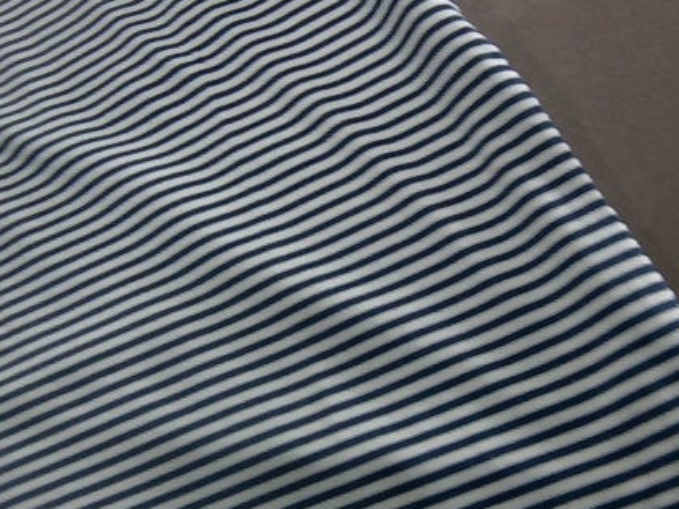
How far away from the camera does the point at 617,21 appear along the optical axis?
0.252 m

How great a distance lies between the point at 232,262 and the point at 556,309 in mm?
112

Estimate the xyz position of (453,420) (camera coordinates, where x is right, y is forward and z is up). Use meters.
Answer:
(0.035, 0.228, -0.051)

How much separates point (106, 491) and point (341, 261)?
11.1 centimetres

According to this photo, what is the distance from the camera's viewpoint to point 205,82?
296 mm

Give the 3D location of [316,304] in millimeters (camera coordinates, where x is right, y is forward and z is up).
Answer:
(-8, 252, -17)

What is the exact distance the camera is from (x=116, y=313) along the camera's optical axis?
0.275m

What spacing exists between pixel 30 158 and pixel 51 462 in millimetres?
122

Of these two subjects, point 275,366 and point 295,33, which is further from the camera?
point 295,33

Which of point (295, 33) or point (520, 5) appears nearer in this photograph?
point (520, 5)

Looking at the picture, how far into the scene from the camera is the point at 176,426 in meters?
0.256

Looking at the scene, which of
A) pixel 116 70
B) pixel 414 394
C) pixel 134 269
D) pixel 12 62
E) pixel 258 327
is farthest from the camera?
pixel 12 62

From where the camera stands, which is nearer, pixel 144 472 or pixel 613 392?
pixel 613 392

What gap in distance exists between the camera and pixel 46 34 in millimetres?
330

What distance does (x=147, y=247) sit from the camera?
28.1cm

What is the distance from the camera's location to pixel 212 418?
0.252m

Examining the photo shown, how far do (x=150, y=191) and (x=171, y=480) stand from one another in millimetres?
105

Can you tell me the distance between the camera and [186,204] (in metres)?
0.280

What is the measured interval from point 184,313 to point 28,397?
0.217 feet

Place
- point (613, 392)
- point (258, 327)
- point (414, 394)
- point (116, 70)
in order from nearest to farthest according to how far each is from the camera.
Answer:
point (613, 392) < point (414, 394) < point (258, 327) < point (116, 70)

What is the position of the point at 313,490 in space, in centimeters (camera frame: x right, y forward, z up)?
(-0.8, 23.4, -7.4)

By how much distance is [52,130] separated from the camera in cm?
31.2

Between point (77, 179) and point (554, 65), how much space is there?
0.185 metres
